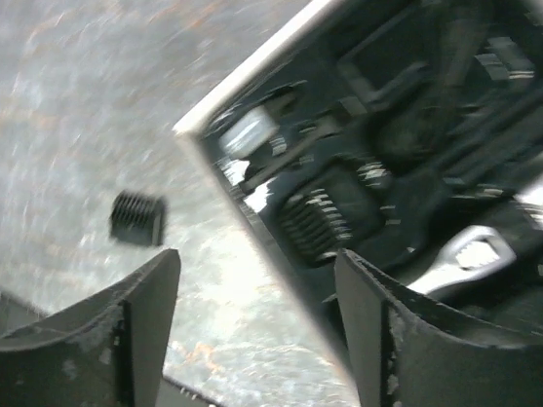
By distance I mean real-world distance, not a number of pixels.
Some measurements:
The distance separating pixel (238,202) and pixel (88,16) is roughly 24.8cm.
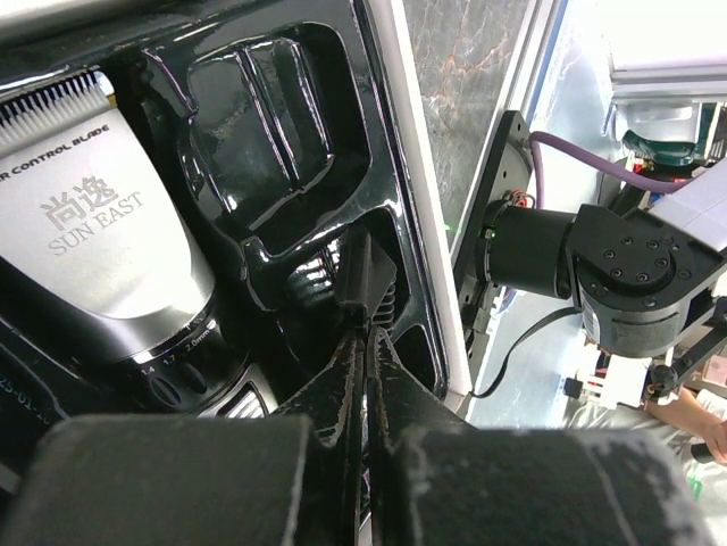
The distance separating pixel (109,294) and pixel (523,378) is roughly 49.8cm.
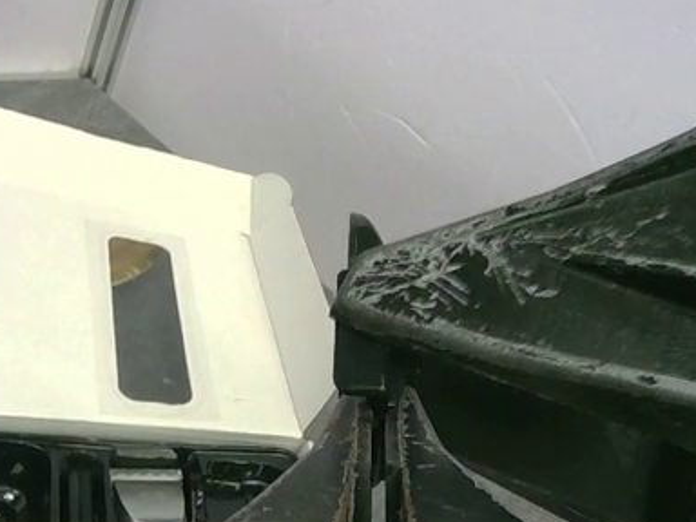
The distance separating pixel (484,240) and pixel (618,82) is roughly 50.2cm.
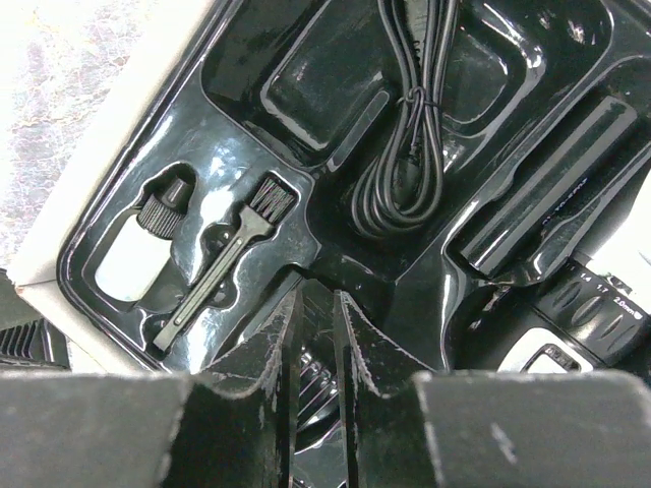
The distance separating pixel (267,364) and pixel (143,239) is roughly 8.8cm.
